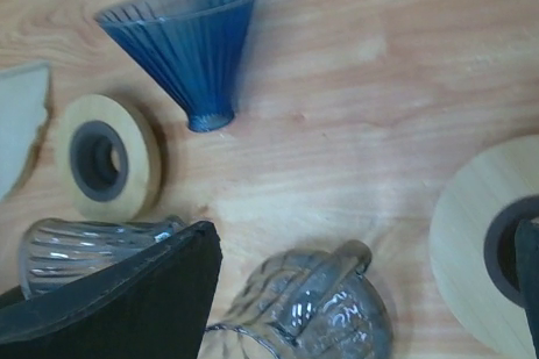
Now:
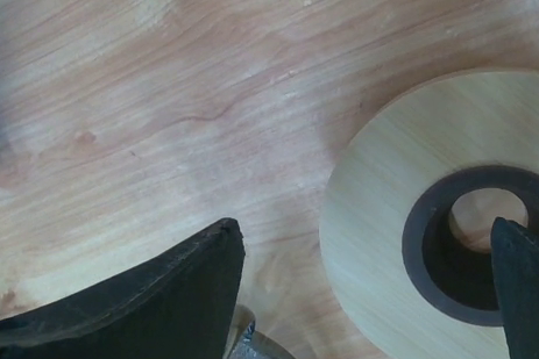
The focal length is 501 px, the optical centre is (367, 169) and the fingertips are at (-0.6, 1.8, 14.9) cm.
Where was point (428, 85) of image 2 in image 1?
[531, 137]
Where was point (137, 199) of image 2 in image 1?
[315, 165]
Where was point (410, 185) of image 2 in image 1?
[503, 196]
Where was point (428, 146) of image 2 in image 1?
[521, 175]
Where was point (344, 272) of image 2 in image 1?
[444, 248]
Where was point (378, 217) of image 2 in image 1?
[477, 214]
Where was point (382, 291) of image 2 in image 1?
[463, 265]
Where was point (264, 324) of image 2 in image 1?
[370, 275]
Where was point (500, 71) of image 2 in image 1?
out of view
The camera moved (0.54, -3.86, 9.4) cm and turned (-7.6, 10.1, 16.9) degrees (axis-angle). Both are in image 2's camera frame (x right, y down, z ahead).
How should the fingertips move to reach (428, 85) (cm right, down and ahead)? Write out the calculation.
Match in image 1: (531, 137)
Lens distortion: small
Without the rotation = (531, 137) rotated by (7.6, -10.1, -16.9) degrees = (416, 39)
Shift in y = 39 - 85 = -46 px
Pixels from centre = 39 - 169 = -130 px
Depth = (focal length * move down - pixels from centre * move ahead) / shift = (501 * (-3.86) - (-130) * 9.4) / (-46) = (-1933.86 - (-1222)) / (-46) = -711.86 / (-46) = 15.5 cm
Right of the camera = (x - centre x) * depth / focal length = (428 - 367) * 15.5 / 501 = 1.9 cm
Down from the camera = (y - centre y) * depth / focal length = (85 - 169) * 15.5 / 501 = -2.6 cm
From the fingertips = (right, down, depth) - fingertips = (1.9, -2.6, 15.5) - (-0.6, 1.8, 14.9) = (2.5, -4.4, 0.6) cm
Would the fingertips close on that exact spot? no
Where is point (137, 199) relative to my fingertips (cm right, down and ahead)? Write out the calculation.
Match in image 1: (315, 165)
Lens distortion: small
Without the rotation = (315, 165) rotated by (7.6, -10.1, -16.9) degrees = (215, 127)
Shift in x = 215 - 137 = 78 px
Pixels from centre = 215 - 367 = -152 px
Depth = (focal length * move right - pixels from centre * move ahead) / shift = (501 * 0.54 - (-152) * 9.4) / 78 = (270.54 - (-1428.8)) / 78 = 1699.34 / 78 = 21.8 cm
Right of the camera = (x - centre x) * depth / focal length = (137 - 367) * 21.8 / 501 = -10.0 cm
Down from the camera = (y - centre y) * depth / focal length = (199 - 169) * 21.8 / 501 = 1.3 cm
From the fingertips = (right, down, depth) - fingertips = (-10.0, 1.3, 21.8) - (-0.6, 1.8, 14.9) = (-9.4, -0.5, 6.9) cm
Would the fingertips close on that exact spot? no
